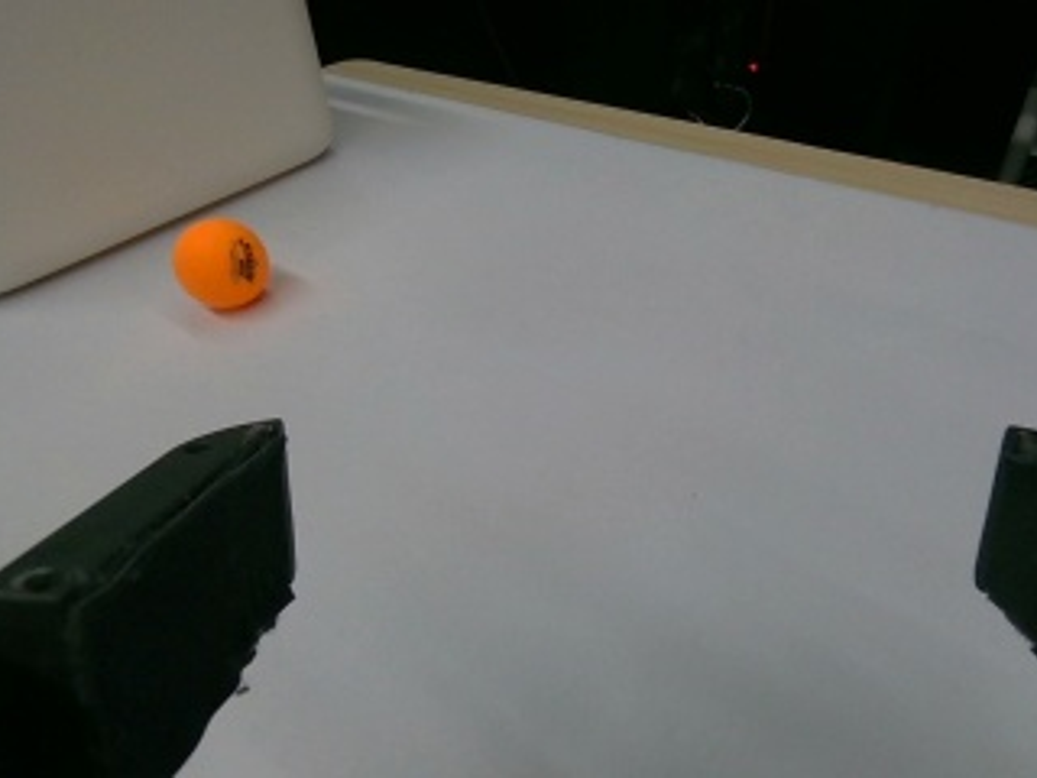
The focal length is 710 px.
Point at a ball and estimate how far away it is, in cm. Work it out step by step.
Pixel: (221, 264)
Edges: (221, 218), (221, 312)
Size in the image = 312 − 218 = 94 px
Physical size ≈ 4.2 cm
Distance from the camera = focal length × physical size / size in the image = 710 × 4.2 / 94 = 31.7 cm
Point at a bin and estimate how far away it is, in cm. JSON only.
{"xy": [89, 131], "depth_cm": 34.3}
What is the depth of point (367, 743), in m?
0.173
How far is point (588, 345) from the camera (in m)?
0.292
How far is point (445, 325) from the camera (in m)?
0.309
